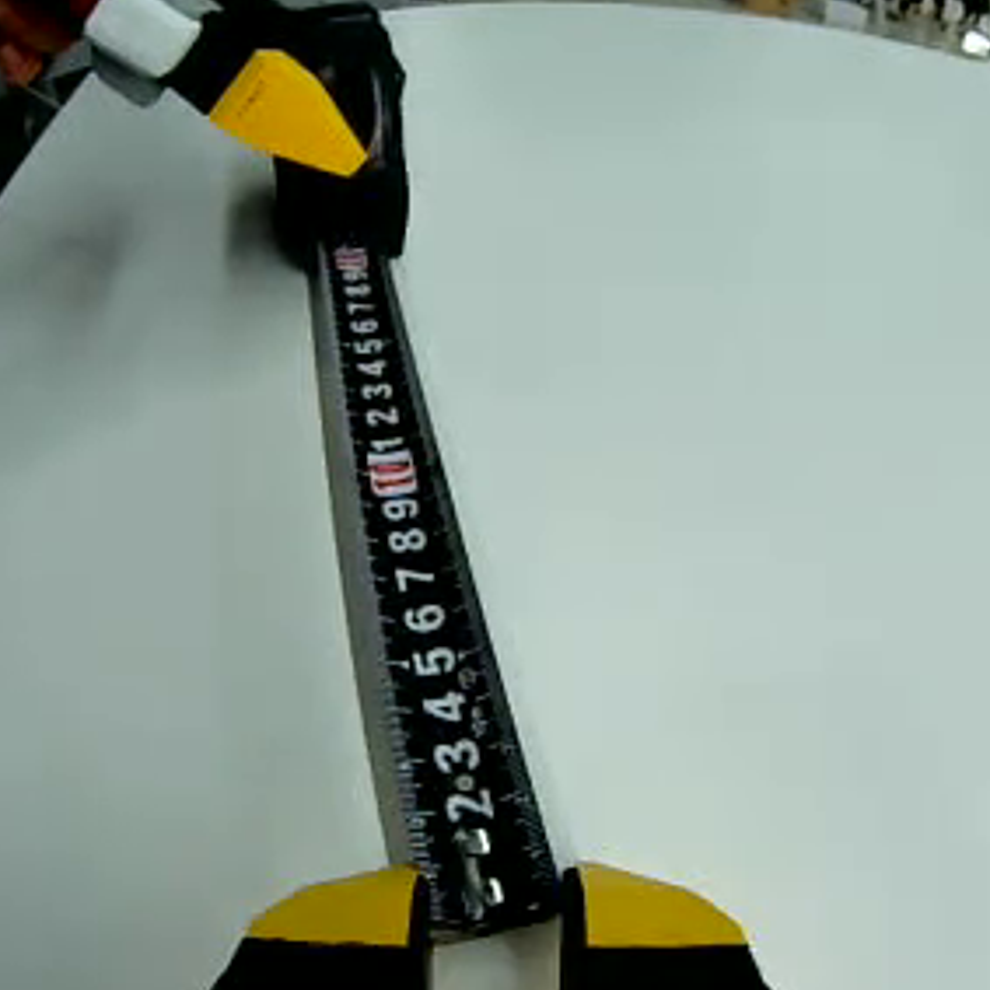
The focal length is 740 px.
The tape measure has a width of 2.7 centimetres.
Seen from the camera, the tape measure lies at a depth of 13.3 centimetres.
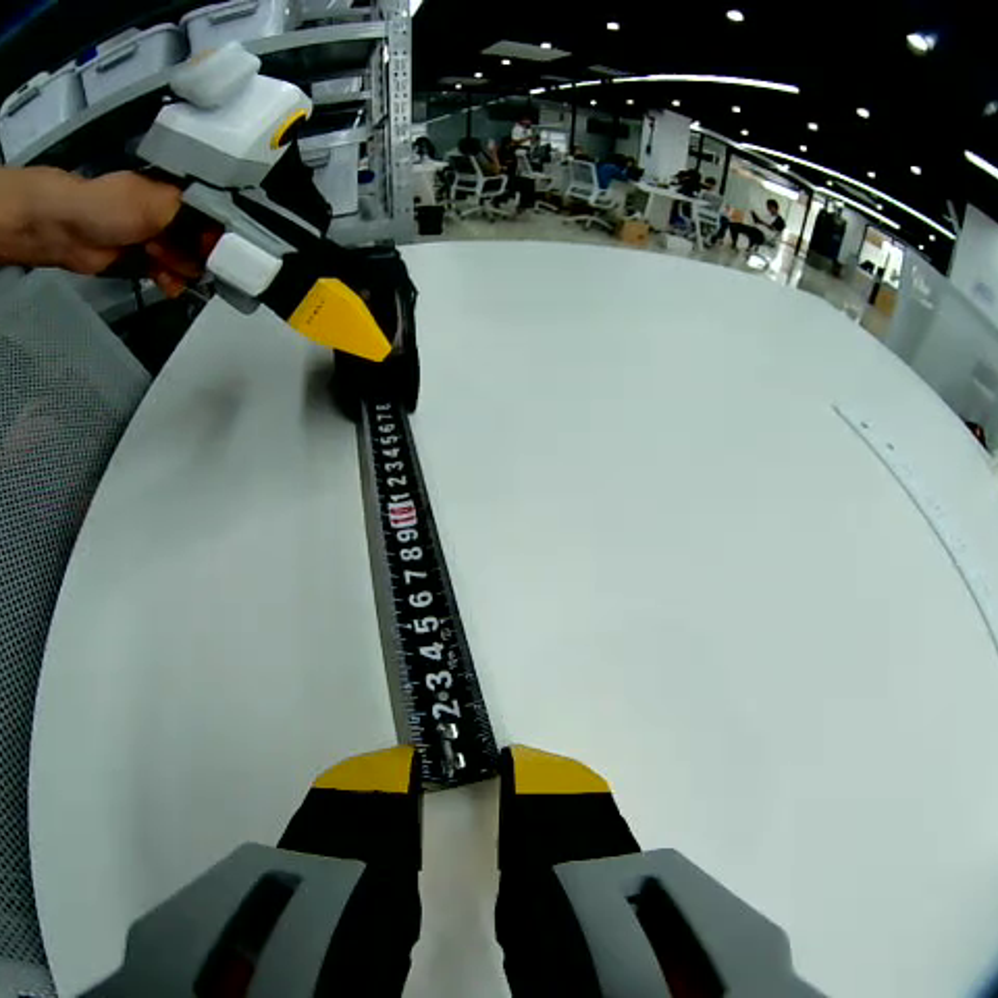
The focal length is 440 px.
Seen from the camera, the tape measure lies at a depth of 11.8 centimetres.
